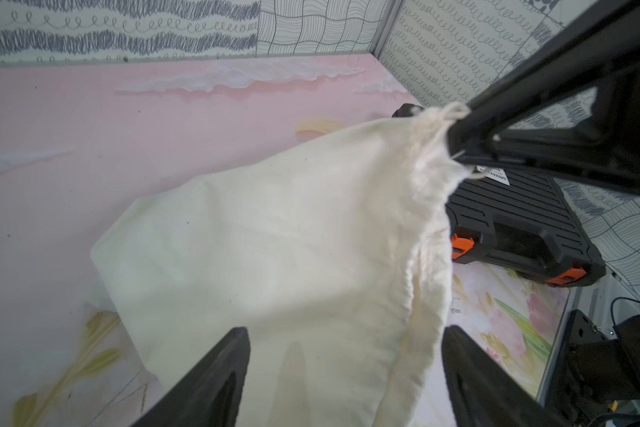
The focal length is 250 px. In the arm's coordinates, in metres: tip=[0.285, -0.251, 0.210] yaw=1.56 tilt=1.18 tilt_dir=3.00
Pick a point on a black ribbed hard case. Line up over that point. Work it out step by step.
Black ribbed hard case: at (524, 221)
Spot straight below the gripper: (282, 387)
Offset right in the picture ≈ 0.345 m
Offset up in the picture ≈ 0.208 m
Picture right, in the arm's axes = (cos(yaw), sin(yaw)) = (cos(1.56), sin(1.56)) = (0.011, 1.000)
Picture up, in the arm's axes = (-sin(yaw), cos(yaw)) = (-1.000, 0.011)
Move = offset right × picture right + offset up × picture up = 0.345 × (0.011, 1.000) + 0.208 × (-1.000, 0.011) = (-0.204, 0.347) m
Target = tip + move = (0.285, -0.251) + (-0.204, 0.347) = (0.081, 0.096) m
Length of the move = √((-0.204)² + 0.347²) = 0.403 m
Lined up to begin with (within 0.02 m)? 0.403 ≥ 0.02, so no
